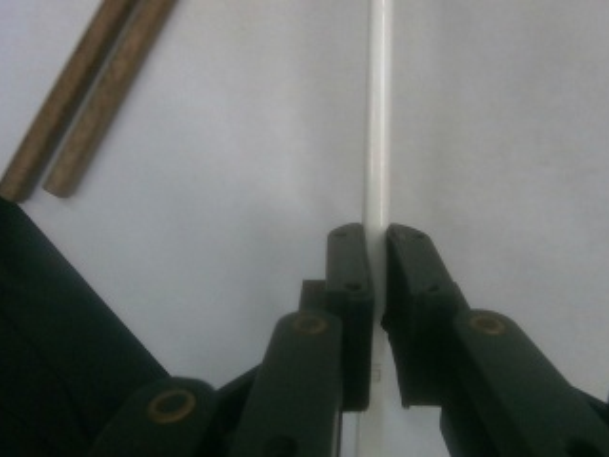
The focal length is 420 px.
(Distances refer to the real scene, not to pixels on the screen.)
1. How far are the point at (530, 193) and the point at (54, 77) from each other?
155 mm
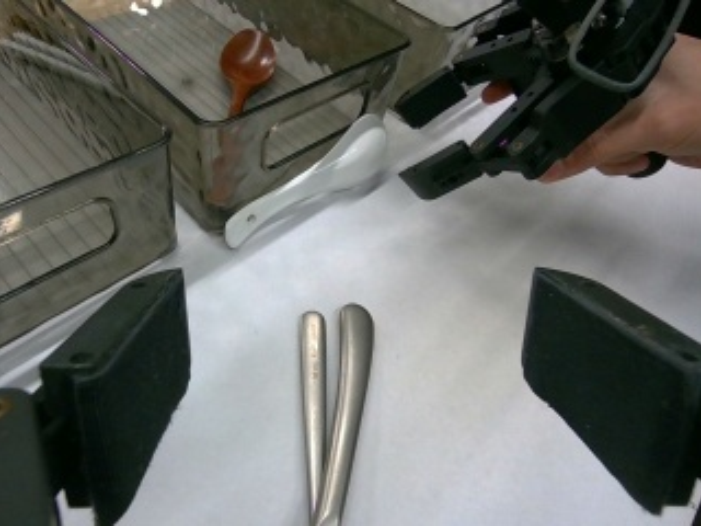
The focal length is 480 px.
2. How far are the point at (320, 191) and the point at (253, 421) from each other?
143 mm
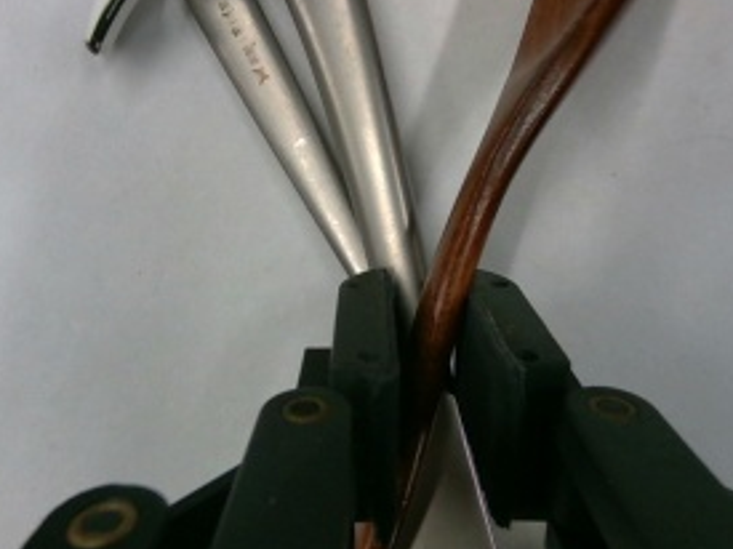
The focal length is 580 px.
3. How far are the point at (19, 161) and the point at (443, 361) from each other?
104 mm
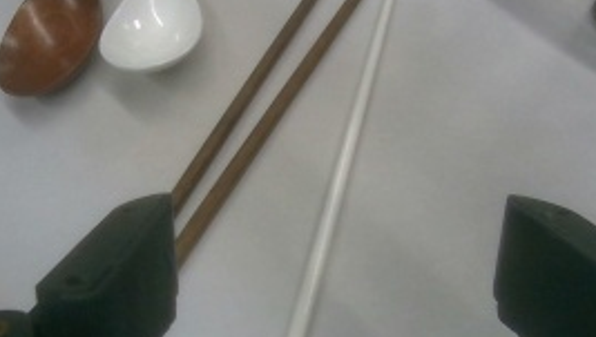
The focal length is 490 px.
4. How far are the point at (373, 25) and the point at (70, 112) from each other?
139 mm
